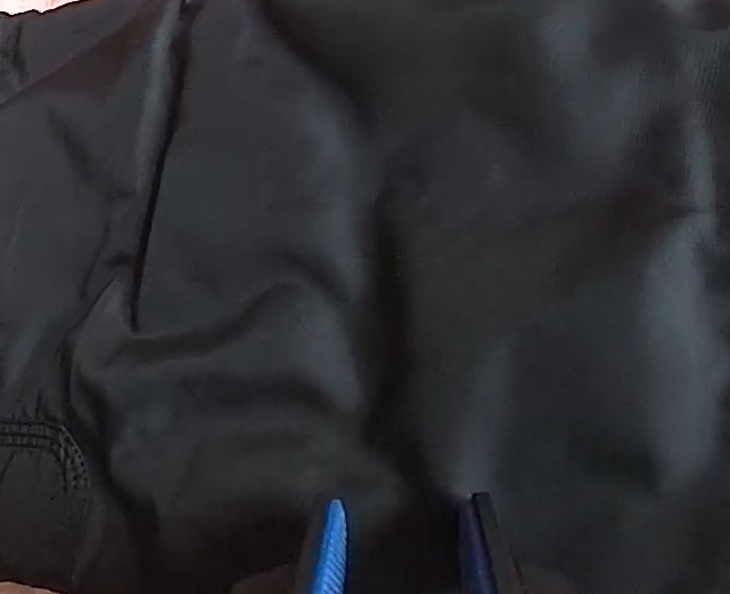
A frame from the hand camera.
- If I'm looking through this camera, how far away is the black pants seen at (x=571, y=307) in millimetres?
- About 126 millimeters.
- Please report the distance between the lens and the surface at (x=420, y=114). (in millimetres)
- About 157 millimeters.
- How much greater is the camera distance to the surface at (x=131, y=176) than to the surface at (x=378, y=465) in millimetres?
- About 57 millimeters.
